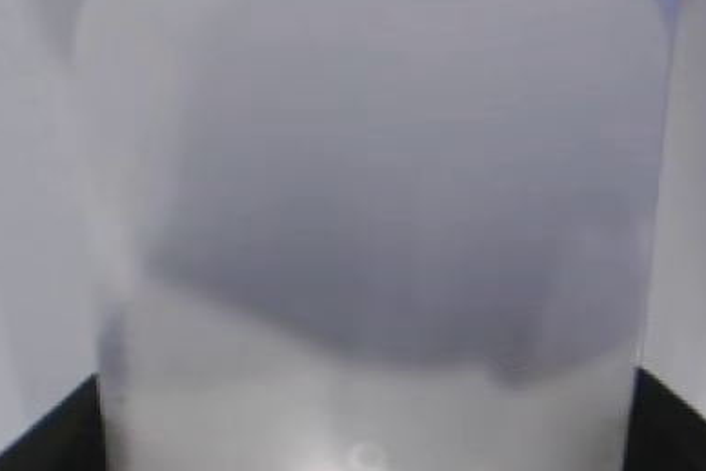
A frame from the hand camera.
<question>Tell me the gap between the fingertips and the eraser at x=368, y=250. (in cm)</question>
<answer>The fingertips are 3.5 centimeters from the eraser at x=368, y=250.</answer>
